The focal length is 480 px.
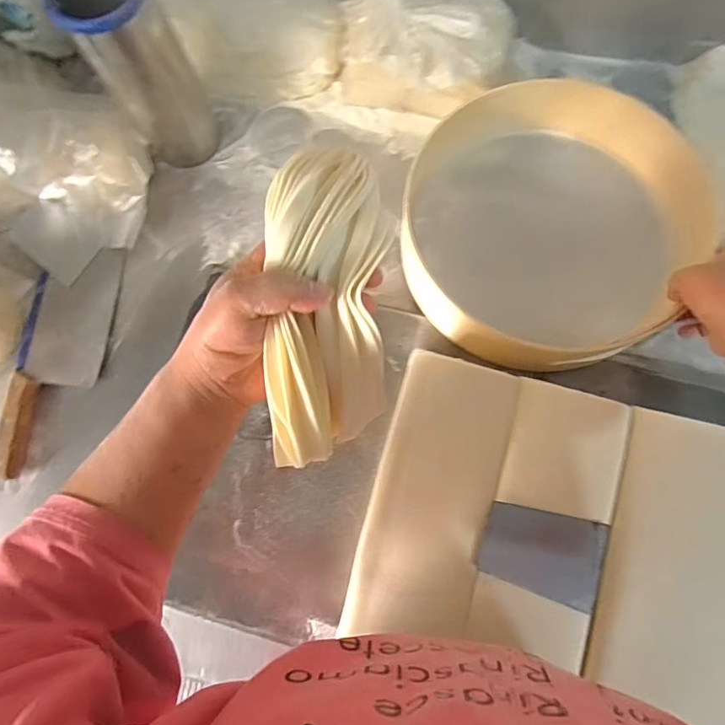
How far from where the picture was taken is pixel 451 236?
583mm

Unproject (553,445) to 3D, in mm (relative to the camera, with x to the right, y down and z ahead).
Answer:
(166, 72, 417)

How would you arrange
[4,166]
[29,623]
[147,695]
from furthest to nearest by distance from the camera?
1. [4,166]
2. [147,695]
3. [29,623]

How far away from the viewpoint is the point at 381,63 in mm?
517

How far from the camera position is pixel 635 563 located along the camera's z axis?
0.399 meters

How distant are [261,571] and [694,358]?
0.504 m

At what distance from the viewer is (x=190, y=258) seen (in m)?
0.563

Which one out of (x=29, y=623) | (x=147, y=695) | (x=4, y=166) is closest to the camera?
(x=29, y=623)

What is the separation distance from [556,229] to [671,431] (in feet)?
0.894

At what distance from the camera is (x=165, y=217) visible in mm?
571

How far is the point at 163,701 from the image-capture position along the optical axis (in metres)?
0.279

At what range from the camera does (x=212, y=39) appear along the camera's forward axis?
22.16 inches

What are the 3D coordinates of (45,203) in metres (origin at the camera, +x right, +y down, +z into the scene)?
(-0.388, -0.194, 0.586)

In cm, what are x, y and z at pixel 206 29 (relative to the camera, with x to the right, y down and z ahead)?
(-17.9, -38.0, 55.2)

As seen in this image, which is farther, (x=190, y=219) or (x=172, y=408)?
(x=190, y=219)

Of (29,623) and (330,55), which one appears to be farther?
(330,55)

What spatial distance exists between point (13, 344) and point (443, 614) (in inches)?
20.94

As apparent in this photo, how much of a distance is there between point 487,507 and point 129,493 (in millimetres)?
281

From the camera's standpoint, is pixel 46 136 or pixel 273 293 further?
pixel 46 136

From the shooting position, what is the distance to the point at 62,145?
0.511 m

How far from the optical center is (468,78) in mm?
526

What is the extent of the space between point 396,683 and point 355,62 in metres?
0.570

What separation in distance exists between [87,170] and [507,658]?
2.081 ft
